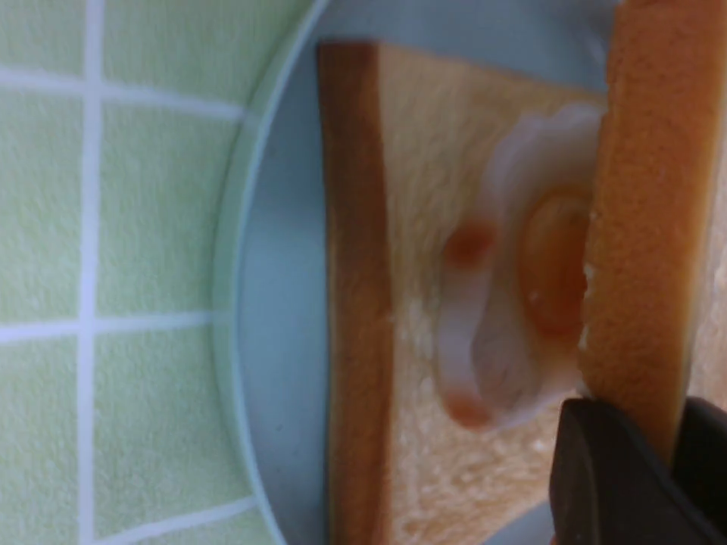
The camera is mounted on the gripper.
**Question:** Let me know the depth of the held slice @ column 659, row 226. (in millimetres) Digits only.
**Answer:** 96

**Question:** What's the distance to the spot at pixel column 657, row 388 from the camera position, in millimetres? Digits only.
**Answer:** 99

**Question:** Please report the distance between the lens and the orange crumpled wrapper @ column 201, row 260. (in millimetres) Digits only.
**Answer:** not found

**Question:** Need to know if the spot at pixel column 544, row 228 is further from the camera than the spot at pixel column 402, row 225. Return a boolean.
**Answer:** true

**Question:** Identify the one closer to the camera: the fried egg @ column 522, row 302 or the spot at pixel column 659, row 248.
**Answer:** spot at pixel column 659, row 248

